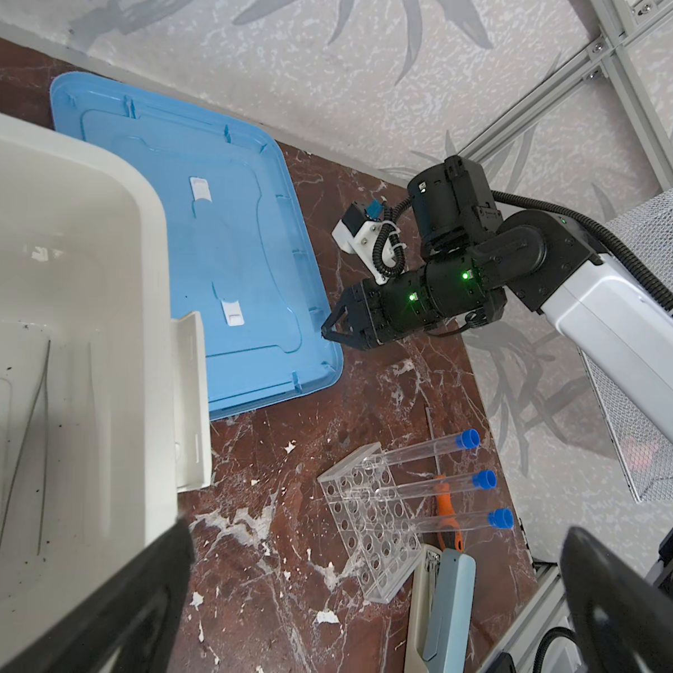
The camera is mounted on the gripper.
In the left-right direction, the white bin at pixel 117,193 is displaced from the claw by 5.2 inches to the left.
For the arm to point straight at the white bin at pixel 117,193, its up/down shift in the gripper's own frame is 2.4 inches up.
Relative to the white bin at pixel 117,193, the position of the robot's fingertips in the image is lower.
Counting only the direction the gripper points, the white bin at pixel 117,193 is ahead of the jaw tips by 5.8 inches.
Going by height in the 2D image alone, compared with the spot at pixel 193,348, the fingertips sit lower.
